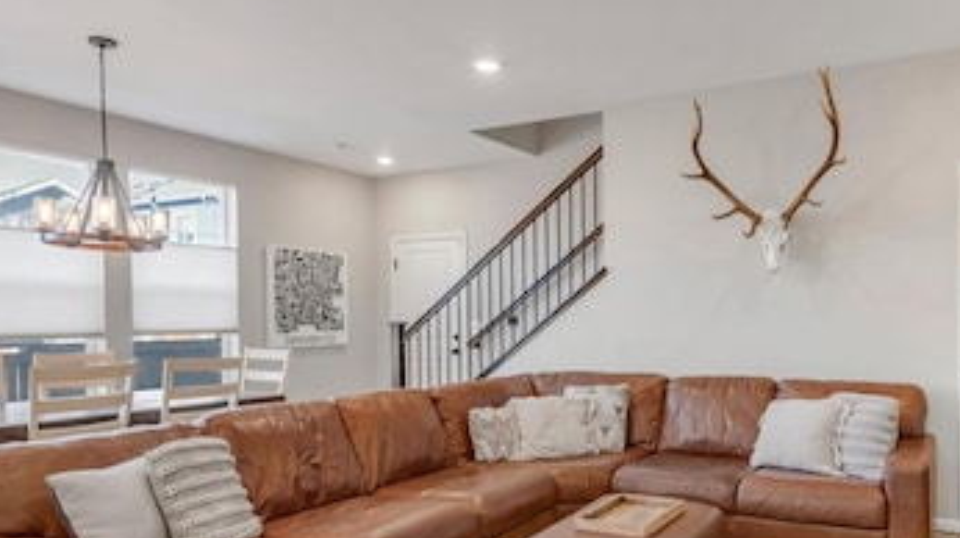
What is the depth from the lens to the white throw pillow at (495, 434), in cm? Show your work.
Opposite edges: (492, 406), (492, 462)
Actual size across the view ≈ 32.0 cm
Apparent size = 462 − 406 = 56 px
Focal length ≈ 760 px
Depth = focal length × actual size ÷ apparent size = 760 × 32.0 ÷ 56 = 434.3 cm
